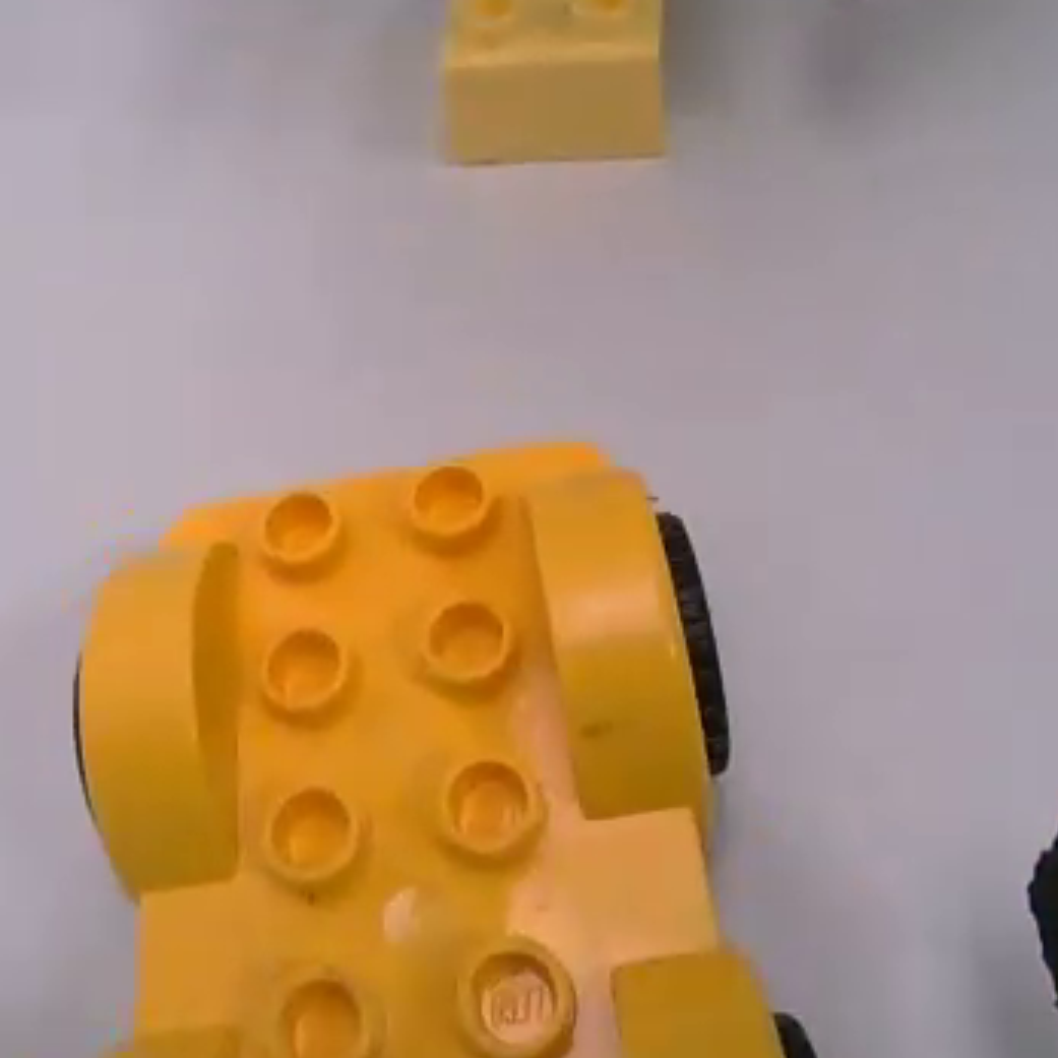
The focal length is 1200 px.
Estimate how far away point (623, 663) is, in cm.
10.4
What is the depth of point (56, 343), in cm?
18.0
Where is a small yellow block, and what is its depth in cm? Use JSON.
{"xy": [553, 53], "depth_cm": 17.0}
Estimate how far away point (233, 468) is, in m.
0.161
